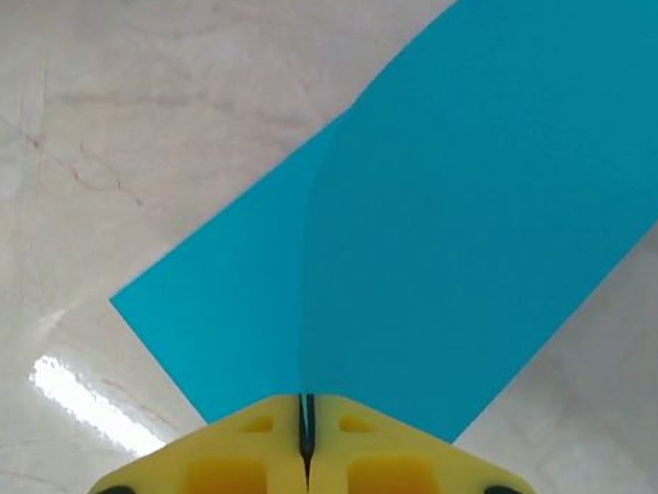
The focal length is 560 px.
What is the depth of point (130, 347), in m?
0.203
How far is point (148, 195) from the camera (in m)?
0.210
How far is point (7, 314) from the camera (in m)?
0.211
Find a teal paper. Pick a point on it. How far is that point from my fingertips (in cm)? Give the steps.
Where the fingertips would meet: at (308, 427), depth ≈ 9.3 cm
Teal paper: at (393, 273), depth ≈ 18.0 cm
Ahead = object depth − fingertip depth = 18.0 − 9.3 = 8.7 cm
Right of the fingertips ≈ 2.9 cm
Down from the fingertips ≈ -1.7 cm
Straight-line distance = √(ahead² + right² + down²) = √(8.7² + 2.9² + (-1.7)²) = 9.3 cm
